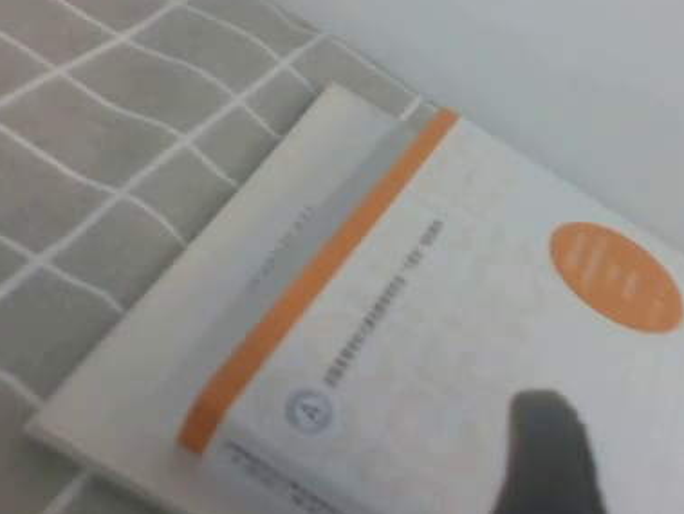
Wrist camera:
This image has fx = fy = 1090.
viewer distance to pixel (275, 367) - 11.0 inches
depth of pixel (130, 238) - 12.6 inches
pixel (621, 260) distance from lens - 15.0 inches
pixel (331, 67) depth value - 17.5 inches
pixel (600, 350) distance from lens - 13.2 inches
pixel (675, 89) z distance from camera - 17.1 inches
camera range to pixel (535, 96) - 17.9 inches
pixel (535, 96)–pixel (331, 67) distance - 3.4 inches
